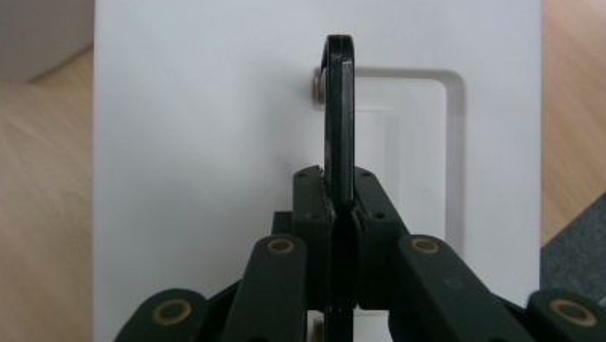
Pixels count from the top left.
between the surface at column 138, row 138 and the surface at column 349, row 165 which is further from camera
That would be the surface at column 138, row 138.
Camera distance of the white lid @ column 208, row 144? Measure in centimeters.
14.5 cm, roughly.
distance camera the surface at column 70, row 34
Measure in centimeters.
Around 21.7 cm.
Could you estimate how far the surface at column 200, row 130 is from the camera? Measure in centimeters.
That's 14.5 cm.
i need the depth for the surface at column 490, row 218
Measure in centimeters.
Close to 16.5 cm.
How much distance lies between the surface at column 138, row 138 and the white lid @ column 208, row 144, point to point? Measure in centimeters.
2.9 cm or so.
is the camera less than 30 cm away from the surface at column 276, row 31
yes
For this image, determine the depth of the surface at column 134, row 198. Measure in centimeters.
The camera is 14.0 cm from the surface at column 134, row 198.
